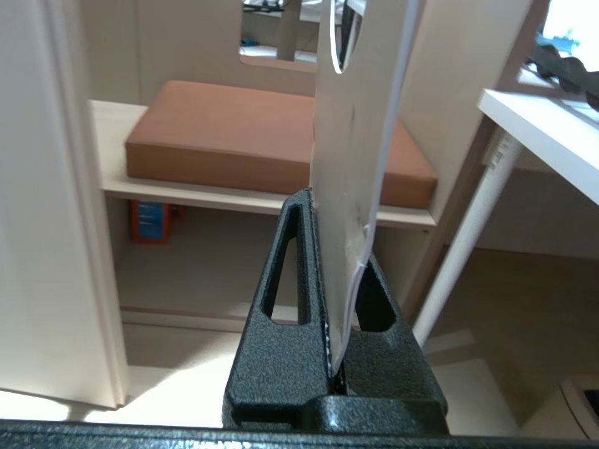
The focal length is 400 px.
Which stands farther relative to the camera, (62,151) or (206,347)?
(206,347)

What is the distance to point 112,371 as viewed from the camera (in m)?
0.783

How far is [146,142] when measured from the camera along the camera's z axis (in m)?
0.818

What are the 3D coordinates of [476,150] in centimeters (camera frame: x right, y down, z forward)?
(34.2, -14.3, 80.2)

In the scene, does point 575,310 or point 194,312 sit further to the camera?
point 575,310

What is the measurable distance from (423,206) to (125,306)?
2.593 ft

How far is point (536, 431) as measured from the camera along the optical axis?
83.4cm

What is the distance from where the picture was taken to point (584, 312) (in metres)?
1.388

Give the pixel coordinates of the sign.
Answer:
(352, 155)

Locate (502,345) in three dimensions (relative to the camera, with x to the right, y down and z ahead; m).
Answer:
(0.590, 0.355, 1.200)

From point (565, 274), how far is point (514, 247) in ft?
0.625

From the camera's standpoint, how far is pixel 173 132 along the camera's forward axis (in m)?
0.862

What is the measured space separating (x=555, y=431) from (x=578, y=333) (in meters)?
0.642

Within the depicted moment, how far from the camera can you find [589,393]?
2.615ft

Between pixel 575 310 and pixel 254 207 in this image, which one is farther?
pixel 575 310

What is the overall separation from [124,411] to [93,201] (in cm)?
53.4

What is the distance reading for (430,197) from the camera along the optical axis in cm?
92.8

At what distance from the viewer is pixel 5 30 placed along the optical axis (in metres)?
0.424
